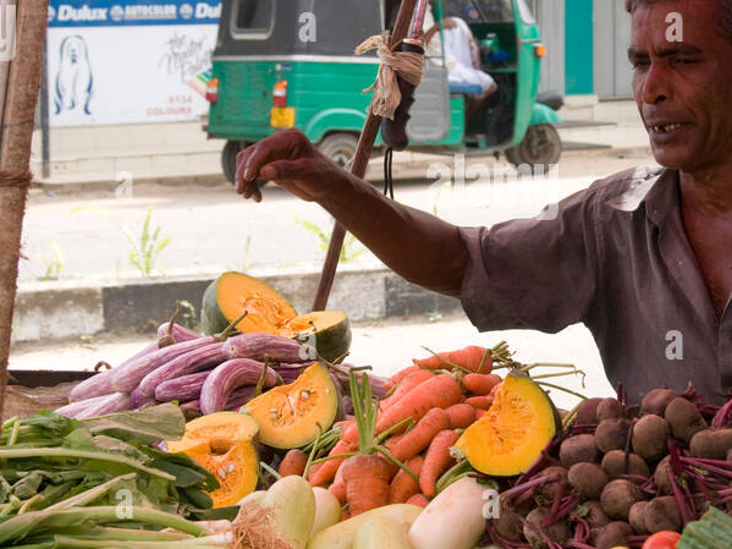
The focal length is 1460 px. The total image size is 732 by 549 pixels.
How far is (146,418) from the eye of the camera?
120 inches

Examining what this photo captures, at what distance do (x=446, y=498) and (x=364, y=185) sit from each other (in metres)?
0.90

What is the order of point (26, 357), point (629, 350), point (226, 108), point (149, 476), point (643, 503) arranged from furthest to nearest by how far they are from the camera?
point (226, 108)
point (26, 357)
point (629, 350)
point (149, 476)
point (643, 503)

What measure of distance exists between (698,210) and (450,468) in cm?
90

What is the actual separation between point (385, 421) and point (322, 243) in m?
6.49

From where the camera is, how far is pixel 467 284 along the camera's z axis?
3.45 metres

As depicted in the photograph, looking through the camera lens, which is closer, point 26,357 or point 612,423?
point 612,423

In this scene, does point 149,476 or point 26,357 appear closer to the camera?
point 149,476

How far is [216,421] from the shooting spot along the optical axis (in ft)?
11.1

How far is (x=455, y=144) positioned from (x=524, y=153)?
1.18 m

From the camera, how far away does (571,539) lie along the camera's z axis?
7.90 ft

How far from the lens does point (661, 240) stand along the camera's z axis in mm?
3314

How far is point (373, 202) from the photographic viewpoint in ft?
10.7

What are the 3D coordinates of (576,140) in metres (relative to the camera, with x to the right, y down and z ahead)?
(2.28, -1.46, 15.69)

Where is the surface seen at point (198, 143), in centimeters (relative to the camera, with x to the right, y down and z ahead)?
(-161, -127, 1431)

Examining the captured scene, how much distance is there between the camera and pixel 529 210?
11.1 meters

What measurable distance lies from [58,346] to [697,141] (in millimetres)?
5532

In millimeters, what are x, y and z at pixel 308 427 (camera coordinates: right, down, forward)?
(-131, 353, 3401)

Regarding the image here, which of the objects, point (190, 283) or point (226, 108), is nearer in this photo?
point (190, 283)

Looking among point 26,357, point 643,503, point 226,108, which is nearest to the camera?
point 643,503

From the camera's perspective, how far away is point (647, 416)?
2421 mm

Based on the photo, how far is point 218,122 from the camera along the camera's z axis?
12.2 meters

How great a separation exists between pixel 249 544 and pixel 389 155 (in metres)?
1.81
